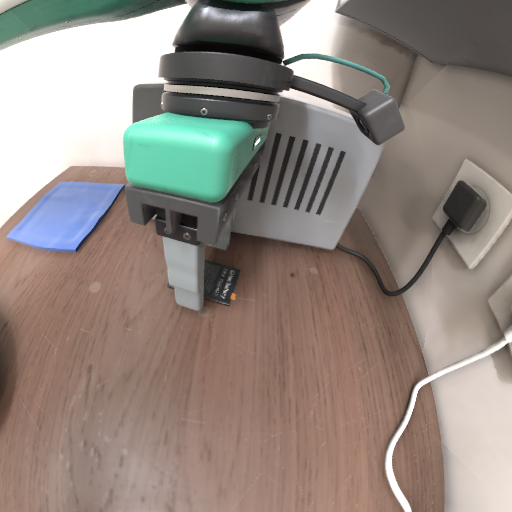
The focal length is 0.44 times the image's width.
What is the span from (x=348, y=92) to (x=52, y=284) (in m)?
0.463

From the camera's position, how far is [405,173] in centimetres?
26.5

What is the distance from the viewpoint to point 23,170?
335 mm

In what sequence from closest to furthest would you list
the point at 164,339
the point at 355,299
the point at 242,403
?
the point at 242,403 < the point at 164,339 < the point at 355,299

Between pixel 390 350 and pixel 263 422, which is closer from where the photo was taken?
pixel 263 422

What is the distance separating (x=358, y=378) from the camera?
0.161 metres

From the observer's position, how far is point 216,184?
77mm

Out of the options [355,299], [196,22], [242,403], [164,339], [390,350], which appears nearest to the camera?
[196,22]

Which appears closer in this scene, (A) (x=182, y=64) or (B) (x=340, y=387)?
(A) (x=182, y=64)

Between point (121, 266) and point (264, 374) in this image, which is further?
point (121, 266)

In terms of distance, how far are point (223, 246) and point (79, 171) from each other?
1.175ft

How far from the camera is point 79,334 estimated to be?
0.452ft

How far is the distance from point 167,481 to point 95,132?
0.510 m

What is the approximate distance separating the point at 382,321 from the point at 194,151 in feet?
0.779

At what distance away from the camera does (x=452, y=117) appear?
160 mm

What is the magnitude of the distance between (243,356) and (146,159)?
14.9 centimetres

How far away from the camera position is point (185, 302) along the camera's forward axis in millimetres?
158

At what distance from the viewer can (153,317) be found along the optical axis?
0.554ft

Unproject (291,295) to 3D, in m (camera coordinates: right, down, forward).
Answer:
(0.035, 0.039, 0.215)

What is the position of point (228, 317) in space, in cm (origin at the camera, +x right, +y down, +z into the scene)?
(-2.3, 5.2, 18.5)

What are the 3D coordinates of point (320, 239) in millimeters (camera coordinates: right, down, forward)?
(73, -19, 248)

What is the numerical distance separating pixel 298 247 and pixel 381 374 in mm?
172

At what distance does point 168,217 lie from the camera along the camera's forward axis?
3.58 inches
